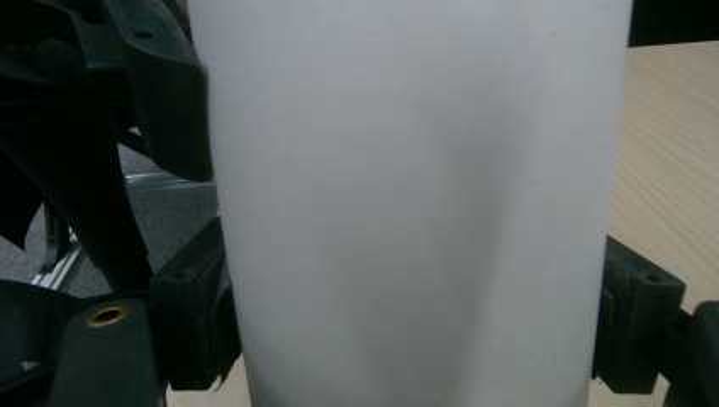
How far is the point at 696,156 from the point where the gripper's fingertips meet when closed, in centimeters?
29.7

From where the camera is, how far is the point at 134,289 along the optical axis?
17.18 inches

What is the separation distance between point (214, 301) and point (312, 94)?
0.043m

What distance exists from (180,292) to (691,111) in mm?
420

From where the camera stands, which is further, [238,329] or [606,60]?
[238,329]

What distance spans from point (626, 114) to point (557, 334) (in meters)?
0.344

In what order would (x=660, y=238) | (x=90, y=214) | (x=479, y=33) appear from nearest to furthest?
(x=479, y=33) < (x=660, y=238) < (x=90, y=214)

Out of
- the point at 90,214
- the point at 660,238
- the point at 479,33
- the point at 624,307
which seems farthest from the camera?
the point at 90,214

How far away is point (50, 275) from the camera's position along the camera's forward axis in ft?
2.970

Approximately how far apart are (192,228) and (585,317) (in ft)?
3.561

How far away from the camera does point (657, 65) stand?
381 millimetres

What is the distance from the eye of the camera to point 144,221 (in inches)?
41.37

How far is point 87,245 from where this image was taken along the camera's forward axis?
390 millimetres

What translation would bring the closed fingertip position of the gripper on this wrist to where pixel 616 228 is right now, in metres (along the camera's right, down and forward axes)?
(0.153, 0.007, 0.117)

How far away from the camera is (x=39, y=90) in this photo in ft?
0.840

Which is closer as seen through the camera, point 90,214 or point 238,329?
point 238,329

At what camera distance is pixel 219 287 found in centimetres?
7.0

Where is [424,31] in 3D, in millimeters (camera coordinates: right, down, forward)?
(8, -21, 44)

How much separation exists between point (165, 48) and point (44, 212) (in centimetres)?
119.4

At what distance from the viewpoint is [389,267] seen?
0.053 m

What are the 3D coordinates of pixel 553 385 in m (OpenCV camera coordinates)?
(0.034, 0.031, 0.063)

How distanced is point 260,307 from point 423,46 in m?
0.048

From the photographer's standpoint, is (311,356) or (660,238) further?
(660,238)

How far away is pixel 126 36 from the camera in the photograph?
2.83 inches

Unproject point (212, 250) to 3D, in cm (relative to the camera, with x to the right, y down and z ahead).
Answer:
(-2.9, 0.9, 7.3)

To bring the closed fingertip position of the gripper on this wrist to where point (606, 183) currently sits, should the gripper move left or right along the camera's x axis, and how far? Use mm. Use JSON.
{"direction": "right", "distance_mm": 31}

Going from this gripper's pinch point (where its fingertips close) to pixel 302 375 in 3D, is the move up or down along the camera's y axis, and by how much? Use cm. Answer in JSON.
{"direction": "down", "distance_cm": 2.1}
